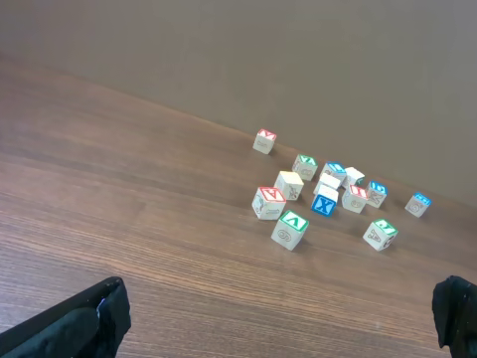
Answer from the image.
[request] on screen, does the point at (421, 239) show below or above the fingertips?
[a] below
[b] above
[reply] [b] above
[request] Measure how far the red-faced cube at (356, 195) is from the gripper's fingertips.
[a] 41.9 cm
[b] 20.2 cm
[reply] [a] 41.9 cm
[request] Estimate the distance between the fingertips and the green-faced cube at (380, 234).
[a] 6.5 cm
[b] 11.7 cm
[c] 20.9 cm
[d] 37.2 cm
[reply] [d] 37.2 cm
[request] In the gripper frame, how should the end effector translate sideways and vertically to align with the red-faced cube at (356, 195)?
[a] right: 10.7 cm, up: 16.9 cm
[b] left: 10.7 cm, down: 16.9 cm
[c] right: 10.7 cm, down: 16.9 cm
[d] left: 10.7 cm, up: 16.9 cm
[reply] [c] right: 10.7 cm, down: 16.9 cm
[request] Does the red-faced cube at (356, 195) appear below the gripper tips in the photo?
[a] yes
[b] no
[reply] [b] no
